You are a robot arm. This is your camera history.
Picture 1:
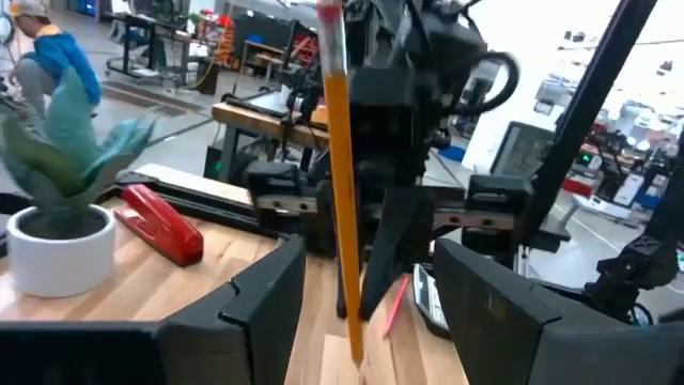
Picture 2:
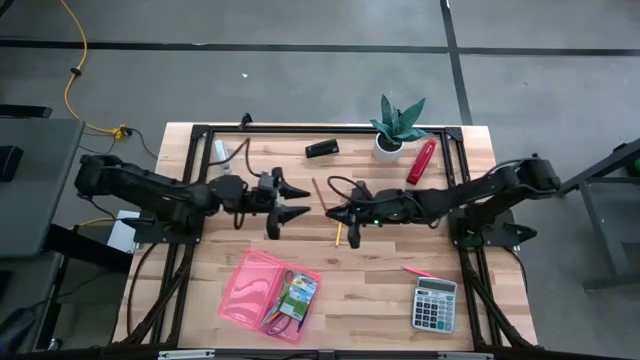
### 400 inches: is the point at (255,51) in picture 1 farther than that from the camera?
No

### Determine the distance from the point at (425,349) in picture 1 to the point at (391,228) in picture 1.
Roughly 13.5 inches in a straight line.

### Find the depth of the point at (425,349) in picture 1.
It's 18.8 inches away.

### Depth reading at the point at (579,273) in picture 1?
Approximately 118.6 inches.

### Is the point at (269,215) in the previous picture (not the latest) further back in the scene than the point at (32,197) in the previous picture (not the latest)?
No

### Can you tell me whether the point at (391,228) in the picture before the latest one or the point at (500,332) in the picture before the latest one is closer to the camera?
It looks like the point at (500,332) in the picture before the latest one is nearer.

